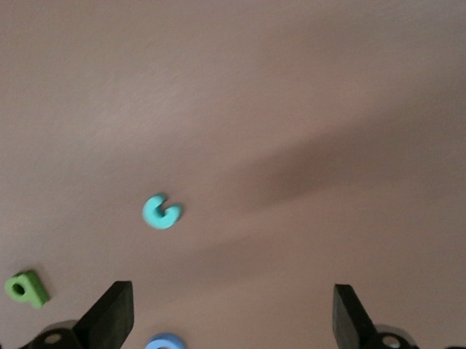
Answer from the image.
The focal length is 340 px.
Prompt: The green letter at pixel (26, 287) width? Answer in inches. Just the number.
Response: 1.0

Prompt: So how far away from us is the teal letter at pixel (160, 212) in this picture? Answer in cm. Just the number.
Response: 26.4

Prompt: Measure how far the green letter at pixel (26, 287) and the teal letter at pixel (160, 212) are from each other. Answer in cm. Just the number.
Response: 13.9

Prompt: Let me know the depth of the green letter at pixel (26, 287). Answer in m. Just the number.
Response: 0.285

